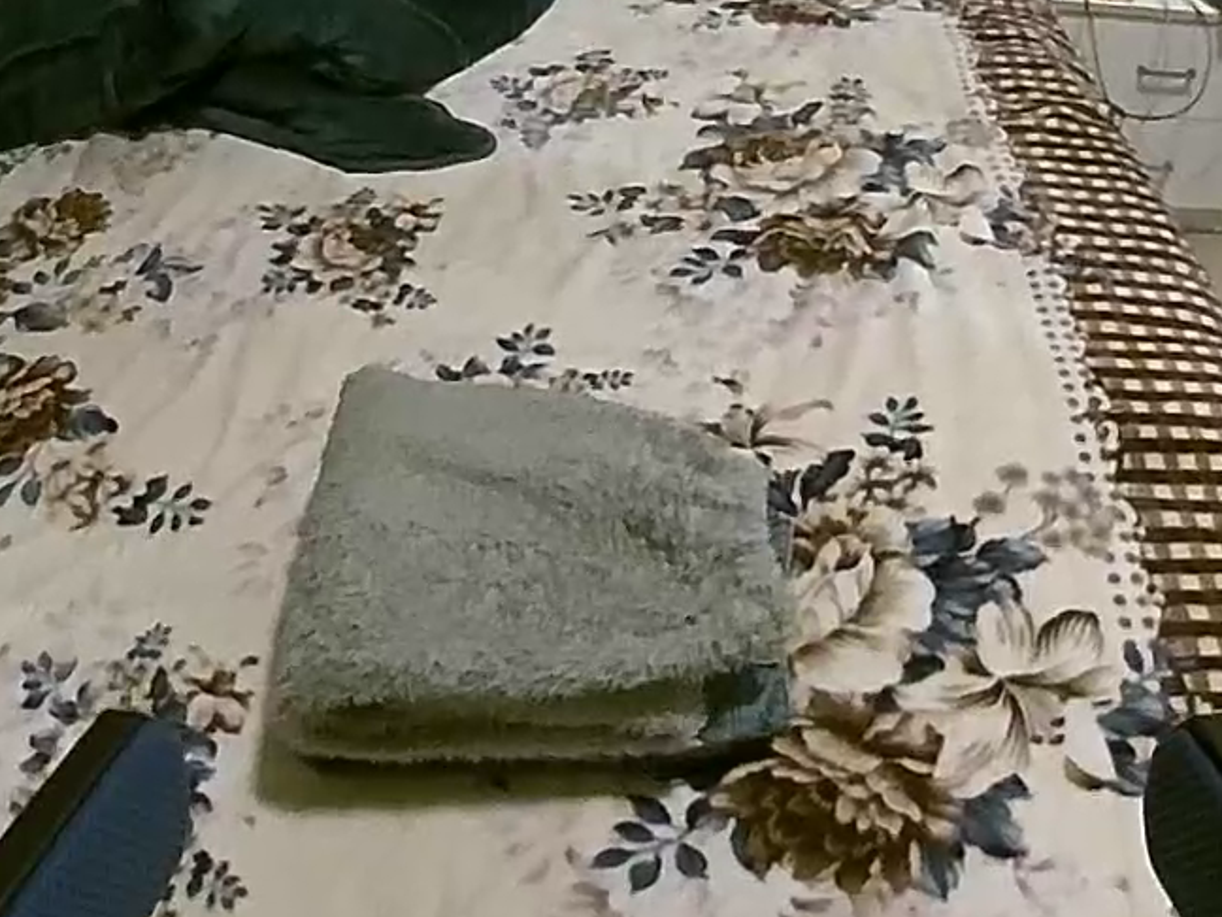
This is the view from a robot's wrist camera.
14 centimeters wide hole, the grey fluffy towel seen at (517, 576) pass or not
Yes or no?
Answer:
No
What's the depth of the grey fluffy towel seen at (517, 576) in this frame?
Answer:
67.4 centimeters
